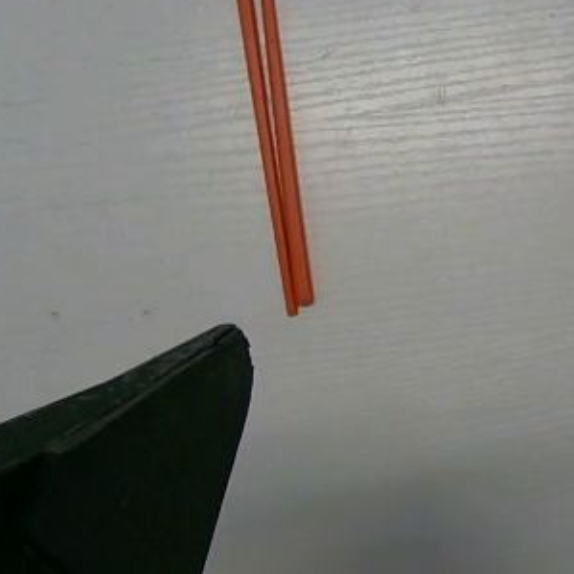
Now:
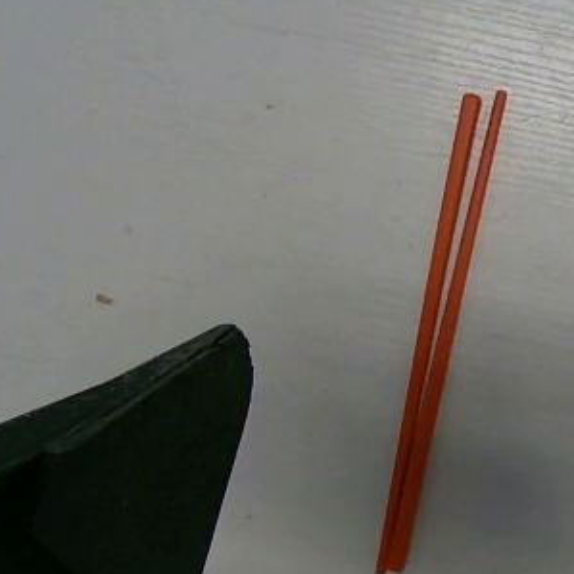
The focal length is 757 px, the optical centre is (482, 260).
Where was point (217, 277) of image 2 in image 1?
[33, 86]
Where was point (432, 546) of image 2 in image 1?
[333, 268]
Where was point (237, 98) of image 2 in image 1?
out of view
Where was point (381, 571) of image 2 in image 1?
[292, 310]
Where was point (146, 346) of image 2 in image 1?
out of view
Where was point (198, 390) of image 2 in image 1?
on the gripper
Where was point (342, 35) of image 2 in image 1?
out of view
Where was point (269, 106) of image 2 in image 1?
out of view
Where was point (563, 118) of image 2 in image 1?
out of view
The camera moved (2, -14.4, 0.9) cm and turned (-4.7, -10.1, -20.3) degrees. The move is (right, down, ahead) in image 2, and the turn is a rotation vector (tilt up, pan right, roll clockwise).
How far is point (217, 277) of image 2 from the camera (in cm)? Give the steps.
In image 1: (33, 86)
Lens distortion: too large to triangulate
Depth ≈ 29.2 cm
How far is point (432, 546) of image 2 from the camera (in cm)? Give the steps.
In image 1: (333, 268)
Lens distortion: small
Corrected for the turn = (333, 268) rotated by (4.7, 10.1, 20.3) degrees = (482, 179)
Parallax in y = 179 − 546 = -367 px
Pixels from centre = 179 − 260 = -81 px
Depth = (focal length × move down − pixels from centre × move ahead) ÷ parallax = (757 × (-14.4) − (-81) × 0.9) ÷ (-367) = (-10900.8 − (-72.9)) ÷ (-367) = -10827.9 ÷ (-367) = 29.5 cm
